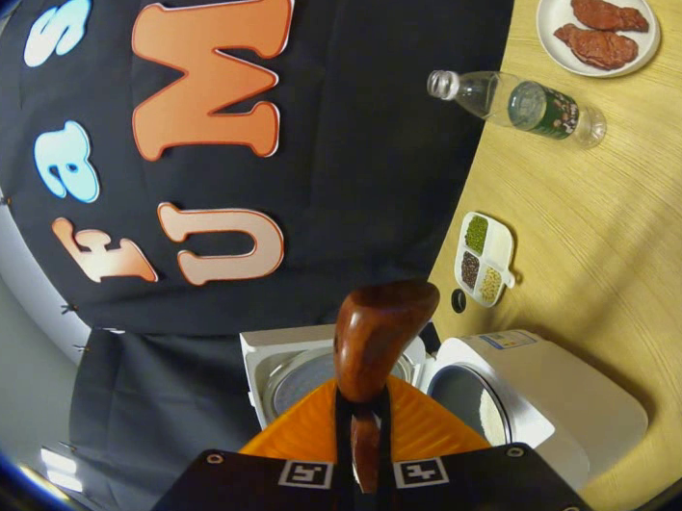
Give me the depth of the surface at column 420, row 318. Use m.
Somewhere near 0.096 m.
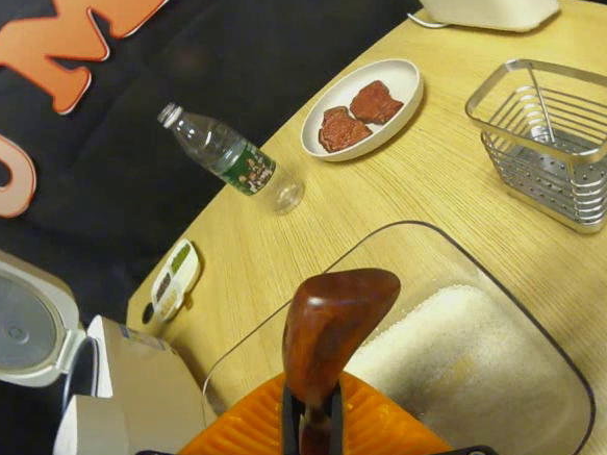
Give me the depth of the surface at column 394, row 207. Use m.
Somewhere near 0.336 m.
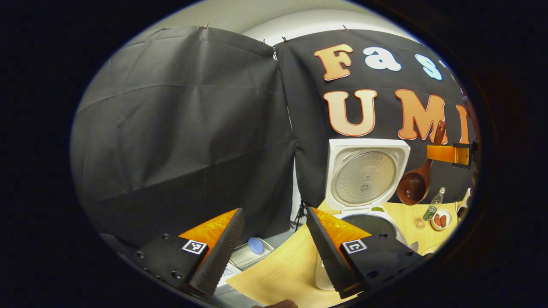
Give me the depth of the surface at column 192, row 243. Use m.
Somewhere near 0.061 m.
